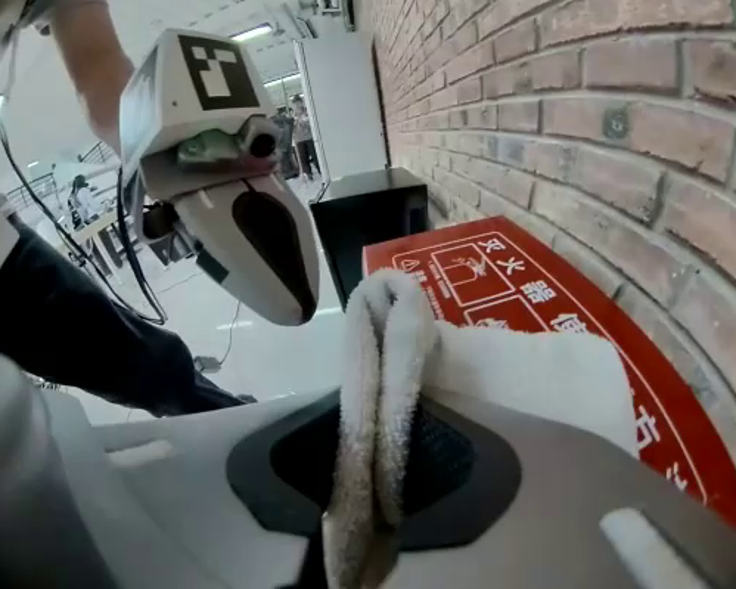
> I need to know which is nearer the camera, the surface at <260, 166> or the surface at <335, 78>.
The surface at <260, 166>.
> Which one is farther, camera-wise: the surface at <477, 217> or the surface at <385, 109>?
The surface at <385, 109>.
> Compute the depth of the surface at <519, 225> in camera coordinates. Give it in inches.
13.0 in.
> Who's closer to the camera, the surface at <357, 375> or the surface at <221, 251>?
The surface at <357, 375>.
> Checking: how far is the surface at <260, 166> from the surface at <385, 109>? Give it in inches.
73.7 in.
